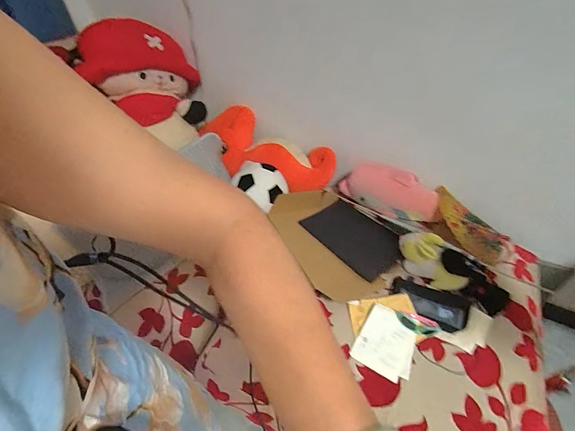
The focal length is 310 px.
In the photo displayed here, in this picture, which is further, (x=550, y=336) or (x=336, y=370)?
(x=550, y=336)

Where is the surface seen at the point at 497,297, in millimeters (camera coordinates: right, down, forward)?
(650, 256, 964)

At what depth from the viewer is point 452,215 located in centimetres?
109.0

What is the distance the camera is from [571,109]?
861 millimetres

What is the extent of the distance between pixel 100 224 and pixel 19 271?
4.8 cm

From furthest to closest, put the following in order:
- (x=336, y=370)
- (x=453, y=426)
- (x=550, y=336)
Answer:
(x=550, y=336), (x=453, y=426), (x=336, y=370)

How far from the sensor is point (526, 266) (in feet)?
3.584

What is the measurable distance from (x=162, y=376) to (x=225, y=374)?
0.460 meters

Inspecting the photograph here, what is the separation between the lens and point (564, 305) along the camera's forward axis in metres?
1.311

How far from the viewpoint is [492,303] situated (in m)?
0.950

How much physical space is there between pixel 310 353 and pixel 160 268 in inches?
38.03

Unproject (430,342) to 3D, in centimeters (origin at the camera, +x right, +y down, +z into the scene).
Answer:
(41.4, 36.6, 89.8)

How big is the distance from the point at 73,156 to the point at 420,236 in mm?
1012

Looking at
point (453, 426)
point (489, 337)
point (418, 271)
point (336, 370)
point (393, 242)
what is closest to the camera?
point (336, 370)

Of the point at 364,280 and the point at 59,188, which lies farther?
the point at 364,280

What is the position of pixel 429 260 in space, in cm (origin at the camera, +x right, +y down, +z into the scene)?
(46.0, 14.5, 100.3)

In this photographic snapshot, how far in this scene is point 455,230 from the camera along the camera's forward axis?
1057 mm

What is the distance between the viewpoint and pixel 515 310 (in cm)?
96.1

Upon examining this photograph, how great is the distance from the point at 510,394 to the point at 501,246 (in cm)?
50.9

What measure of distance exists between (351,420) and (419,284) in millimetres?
922

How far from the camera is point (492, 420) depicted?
77.6cm

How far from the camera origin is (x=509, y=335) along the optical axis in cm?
90.8

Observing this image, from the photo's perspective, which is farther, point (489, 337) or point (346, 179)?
point (346, 179)
